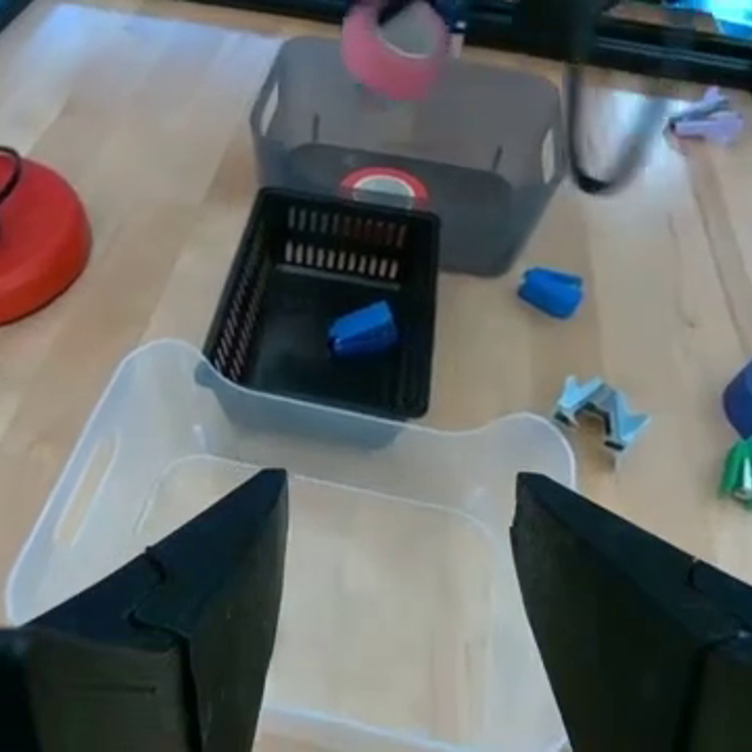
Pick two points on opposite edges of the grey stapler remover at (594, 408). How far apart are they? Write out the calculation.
True size ≈ 4.5 cm
Edges: (562, 391), (639, 431)
Size in the image = √((639 - 562)² + (431 - 391)²) = 87 px
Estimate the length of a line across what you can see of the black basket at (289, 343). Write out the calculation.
True size ≈ 11.4 cm
Edges: (226, 285), (434, 319)
Size in the image = √((434 - 226)² + (319 - 285)²) = 211 px
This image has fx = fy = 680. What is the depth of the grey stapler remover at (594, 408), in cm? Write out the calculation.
Depth = focal length · true size / size in the image = 680 · 4.5 / 87 = 35.2 cm
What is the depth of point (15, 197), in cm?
43.1
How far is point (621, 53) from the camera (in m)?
0.661
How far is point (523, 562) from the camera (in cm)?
9.9
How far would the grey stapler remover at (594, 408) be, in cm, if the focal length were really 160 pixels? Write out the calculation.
Depth = focal length · true size / size in the image = 160 · 4.5 / 87 = 8.3 cm
